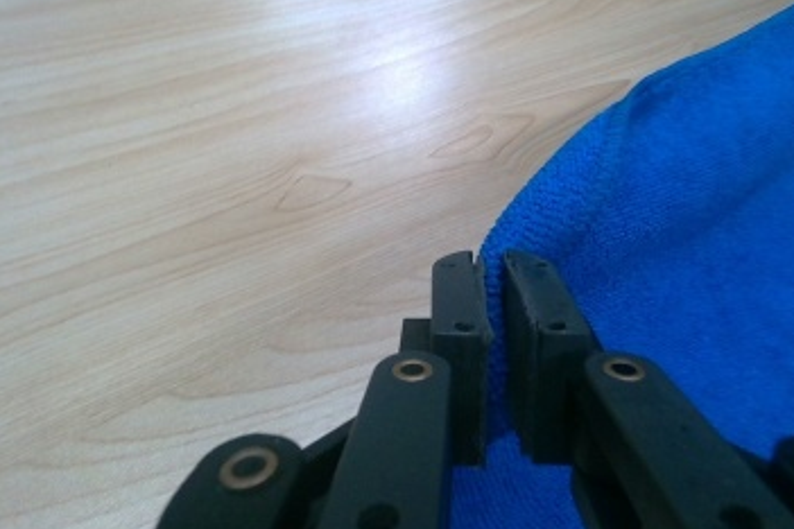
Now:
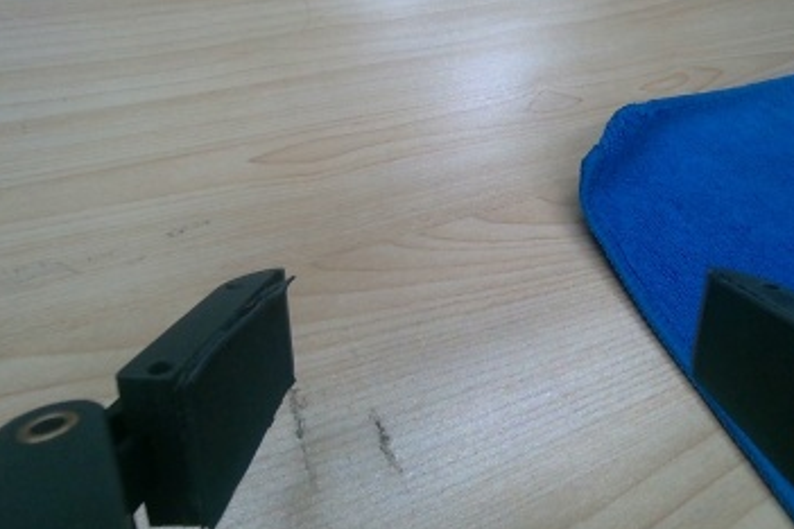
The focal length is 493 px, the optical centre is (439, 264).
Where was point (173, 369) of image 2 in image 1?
on the gripper
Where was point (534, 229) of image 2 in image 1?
[252, 400]
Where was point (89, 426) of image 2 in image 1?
on the gripper
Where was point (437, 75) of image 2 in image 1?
[160, 174]
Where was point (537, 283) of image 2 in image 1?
hidden
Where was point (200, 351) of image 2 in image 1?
on the gripper
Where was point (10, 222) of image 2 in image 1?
out of view
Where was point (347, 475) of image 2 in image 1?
out of view
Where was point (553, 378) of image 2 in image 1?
out of view
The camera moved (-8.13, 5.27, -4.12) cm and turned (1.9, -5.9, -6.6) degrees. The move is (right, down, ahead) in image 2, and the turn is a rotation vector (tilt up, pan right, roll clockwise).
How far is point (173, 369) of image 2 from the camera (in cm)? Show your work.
Same point in image 1: it moves with the camera, so can't triangulate
Depth ~ 6.3 cm
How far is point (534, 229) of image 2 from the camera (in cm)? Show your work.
Same point in image 1: (252, 400)
Lens distortion: small
Without the rotation = (252, 400) rotated by (-1.9, 5.9, 6.6) degrees = (292, 394)
Parallax in x = 292 - 534 = -242 px
Pixels from centre = 292 - 439 = -147 px
Depth = (focal length * move right - pixels from centre * move ahead) / parallax = (493 * (-8.13) - (-147) * (-4.12)) / (-242) = (-4008.09 - 605.64) / (-242) = -4613.73 / (-242) = 19.1 cm
